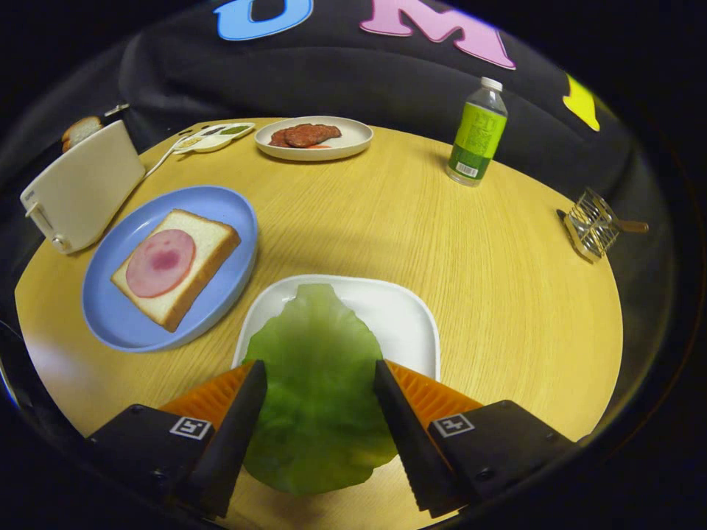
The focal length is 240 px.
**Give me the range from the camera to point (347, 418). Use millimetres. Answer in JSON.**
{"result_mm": 116}

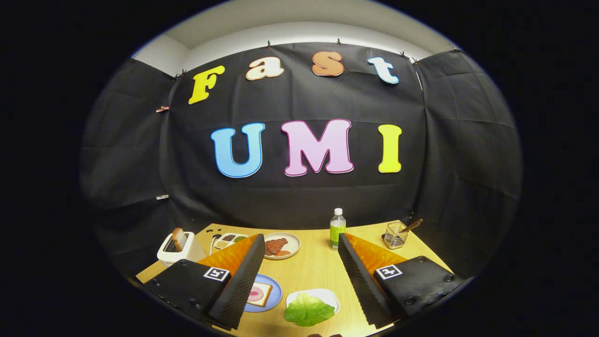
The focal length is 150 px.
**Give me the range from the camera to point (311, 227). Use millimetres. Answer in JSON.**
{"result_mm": 821}

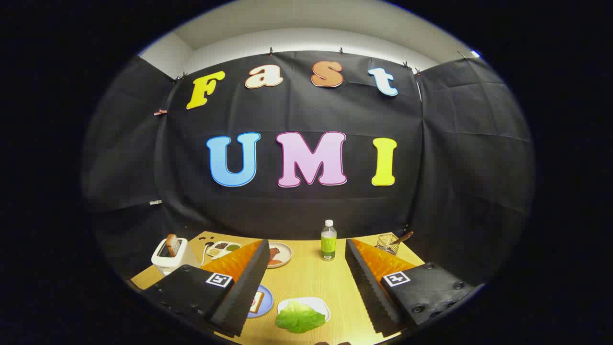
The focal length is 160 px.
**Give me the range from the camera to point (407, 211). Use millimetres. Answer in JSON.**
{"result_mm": 859}

